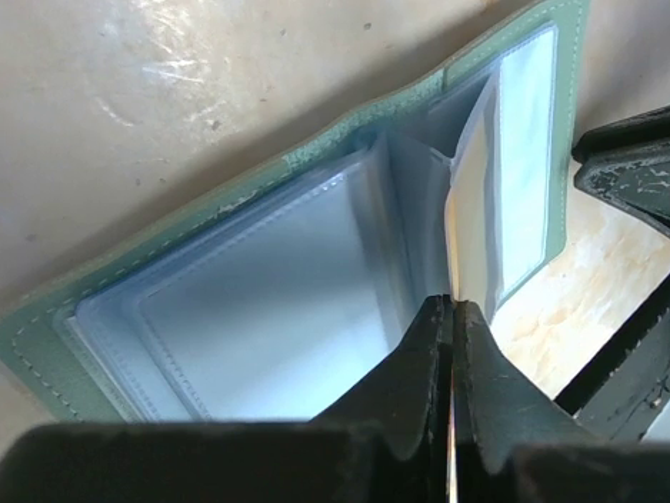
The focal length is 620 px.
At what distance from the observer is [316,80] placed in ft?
0.435

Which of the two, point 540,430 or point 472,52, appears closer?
point 540,430

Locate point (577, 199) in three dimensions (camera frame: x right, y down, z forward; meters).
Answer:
(0.094, -0.020, 0.228)

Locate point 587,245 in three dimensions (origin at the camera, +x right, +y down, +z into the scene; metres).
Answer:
(0.107, -0.003, 0.249)

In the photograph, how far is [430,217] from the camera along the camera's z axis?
0.475 ft

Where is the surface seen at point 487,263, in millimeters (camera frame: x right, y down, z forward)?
(45, 4, 177)

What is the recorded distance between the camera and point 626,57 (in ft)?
0.689

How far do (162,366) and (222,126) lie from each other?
0.158ft

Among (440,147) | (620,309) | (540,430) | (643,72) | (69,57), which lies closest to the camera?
(540,430)

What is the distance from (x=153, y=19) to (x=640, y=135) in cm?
15.9

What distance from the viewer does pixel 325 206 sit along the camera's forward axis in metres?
0.137

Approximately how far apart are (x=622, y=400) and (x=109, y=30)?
35.6cm

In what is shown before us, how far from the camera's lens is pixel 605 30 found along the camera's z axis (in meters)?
0.194

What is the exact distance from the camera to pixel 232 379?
139 millimetres

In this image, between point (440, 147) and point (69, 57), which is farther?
point (440, 147)

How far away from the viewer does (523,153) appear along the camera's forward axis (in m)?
0.175

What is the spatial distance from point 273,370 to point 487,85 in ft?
0.283

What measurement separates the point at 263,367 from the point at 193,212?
0.040 meters

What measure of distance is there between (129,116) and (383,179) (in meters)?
0.056

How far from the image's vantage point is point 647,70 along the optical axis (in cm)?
22.4

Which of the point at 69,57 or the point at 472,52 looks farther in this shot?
the point at 472,52

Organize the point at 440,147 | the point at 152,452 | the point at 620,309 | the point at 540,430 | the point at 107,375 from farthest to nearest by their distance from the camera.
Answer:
the point at 620,309 → the point at 440,147 → the point at 107,375 → the point at 540,430 → the point at 152,452

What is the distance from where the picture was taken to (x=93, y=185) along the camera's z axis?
0.114 m
